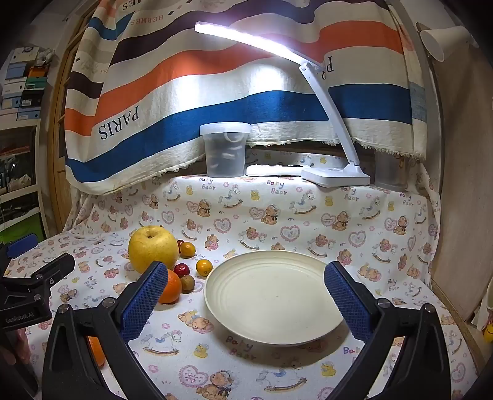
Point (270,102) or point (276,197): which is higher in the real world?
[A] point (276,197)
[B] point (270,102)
B
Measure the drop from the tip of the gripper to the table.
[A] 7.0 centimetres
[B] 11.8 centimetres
B
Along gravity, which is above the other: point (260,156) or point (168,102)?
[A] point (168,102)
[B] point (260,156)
A
